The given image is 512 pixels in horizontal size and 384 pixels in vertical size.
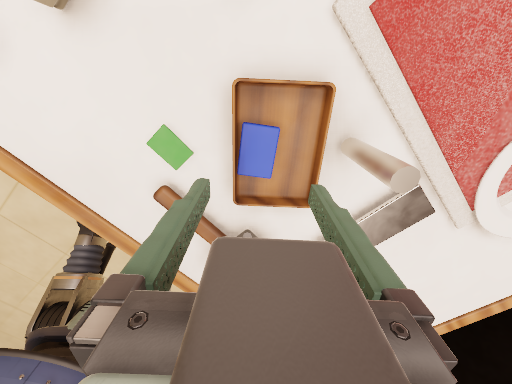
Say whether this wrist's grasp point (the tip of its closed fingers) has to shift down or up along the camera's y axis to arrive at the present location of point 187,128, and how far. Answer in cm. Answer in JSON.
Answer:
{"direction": "up", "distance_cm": 9.5}

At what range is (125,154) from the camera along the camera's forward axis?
0.330 meters

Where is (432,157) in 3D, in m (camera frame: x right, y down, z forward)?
(0.274, -0.054, 0.320)

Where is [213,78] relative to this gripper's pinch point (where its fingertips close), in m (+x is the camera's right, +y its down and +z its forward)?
(-0.061, -0.154, 0.113)

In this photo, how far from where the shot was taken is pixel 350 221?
0.118 m

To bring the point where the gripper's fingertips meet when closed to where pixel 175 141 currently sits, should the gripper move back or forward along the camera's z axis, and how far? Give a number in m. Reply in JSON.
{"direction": "forward", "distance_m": 0.148}

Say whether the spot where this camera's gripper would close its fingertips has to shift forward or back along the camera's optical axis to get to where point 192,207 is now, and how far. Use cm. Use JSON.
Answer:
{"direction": "back", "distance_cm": 4.6}

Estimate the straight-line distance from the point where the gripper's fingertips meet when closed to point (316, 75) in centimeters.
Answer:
20.8

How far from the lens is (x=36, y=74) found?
0.922 feet

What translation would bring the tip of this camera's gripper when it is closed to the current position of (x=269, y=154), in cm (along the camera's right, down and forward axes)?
(1.7, -5.5, 14.1)

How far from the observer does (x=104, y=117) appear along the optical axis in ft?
1.001

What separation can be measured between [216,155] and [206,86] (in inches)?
3.87

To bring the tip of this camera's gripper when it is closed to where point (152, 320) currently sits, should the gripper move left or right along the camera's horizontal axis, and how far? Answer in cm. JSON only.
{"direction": "left", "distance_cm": 3.0}

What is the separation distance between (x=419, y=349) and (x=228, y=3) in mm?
337

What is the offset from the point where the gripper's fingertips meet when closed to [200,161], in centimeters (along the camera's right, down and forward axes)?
(-9.3, -4.8, 16.6)

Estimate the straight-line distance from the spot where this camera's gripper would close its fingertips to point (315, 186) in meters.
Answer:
0.044

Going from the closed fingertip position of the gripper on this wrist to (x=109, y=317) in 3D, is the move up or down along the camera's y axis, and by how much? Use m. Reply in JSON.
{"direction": "down", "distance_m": 0.038}

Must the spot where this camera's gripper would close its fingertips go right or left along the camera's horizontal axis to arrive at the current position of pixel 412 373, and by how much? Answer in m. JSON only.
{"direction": "right", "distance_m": 0.031}

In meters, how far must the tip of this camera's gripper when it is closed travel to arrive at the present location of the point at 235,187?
0.155

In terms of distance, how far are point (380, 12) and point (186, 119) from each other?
0.906 feet
